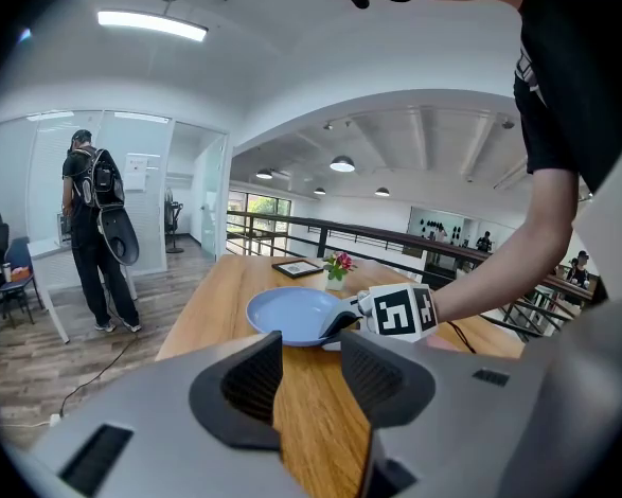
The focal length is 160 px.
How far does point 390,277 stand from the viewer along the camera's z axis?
0.797m

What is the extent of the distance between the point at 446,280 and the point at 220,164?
328.2 cm

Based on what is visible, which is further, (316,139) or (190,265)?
(316,139)

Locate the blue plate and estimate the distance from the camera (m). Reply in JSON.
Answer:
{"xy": [286, 314], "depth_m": 0.390}

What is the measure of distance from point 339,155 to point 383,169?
1.934m

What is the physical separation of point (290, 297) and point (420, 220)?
7801mm

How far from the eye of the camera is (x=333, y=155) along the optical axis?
510.6 cm

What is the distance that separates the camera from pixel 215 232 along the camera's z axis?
101.12 inches

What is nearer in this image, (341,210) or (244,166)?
(244,166)

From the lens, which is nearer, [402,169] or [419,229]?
[402,169]

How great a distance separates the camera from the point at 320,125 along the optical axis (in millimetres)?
3481

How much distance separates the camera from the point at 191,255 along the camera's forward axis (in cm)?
285.3

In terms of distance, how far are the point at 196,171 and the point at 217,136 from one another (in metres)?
1.989

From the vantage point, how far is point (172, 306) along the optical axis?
133.1 centimetres

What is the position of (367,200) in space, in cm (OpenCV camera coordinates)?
(246.1, -213.3, 670.3)

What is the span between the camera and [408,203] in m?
5.927

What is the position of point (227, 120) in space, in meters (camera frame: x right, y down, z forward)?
(-1.389, -2.185, 2.104)

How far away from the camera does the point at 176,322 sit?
0.905 feet
